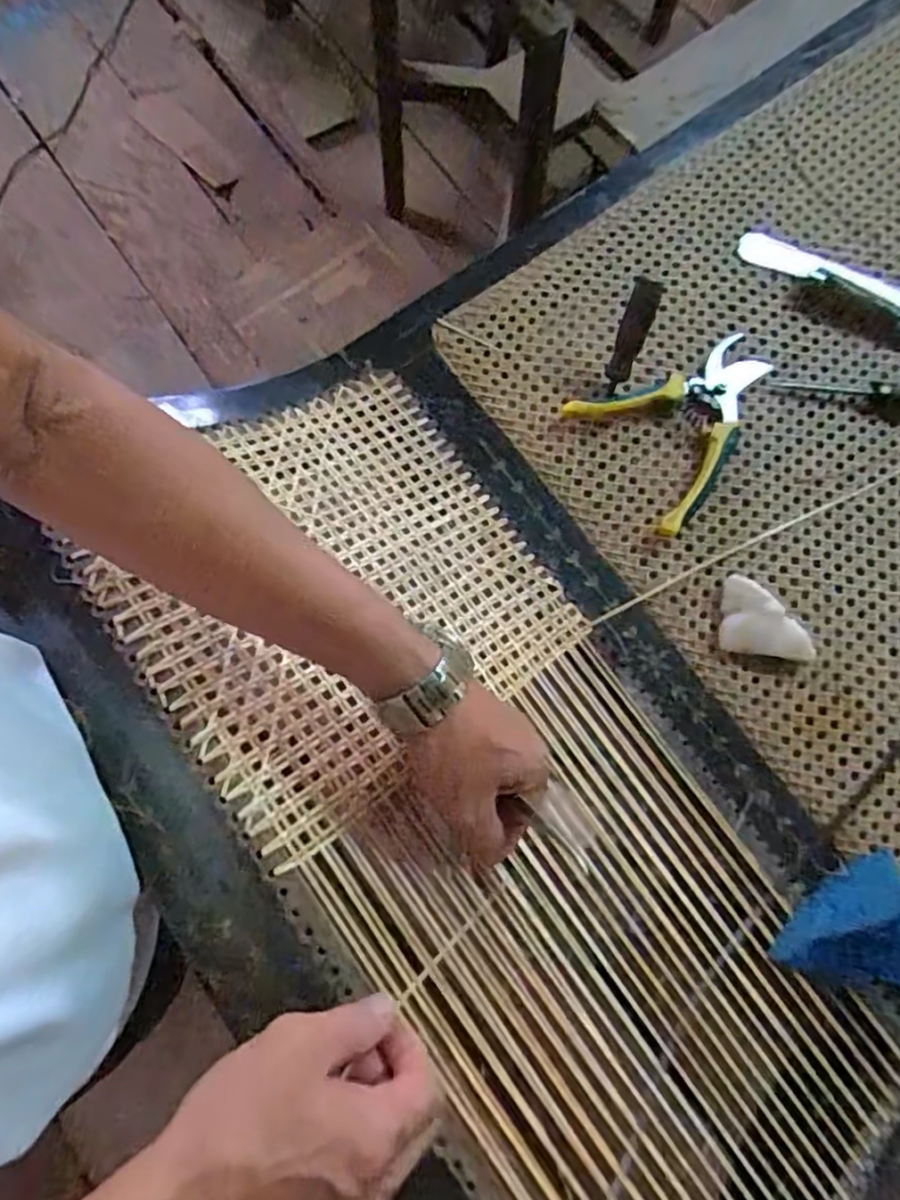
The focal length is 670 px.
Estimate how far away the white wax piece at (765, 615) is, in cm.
53.5
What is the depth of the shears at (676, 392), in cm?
56.0
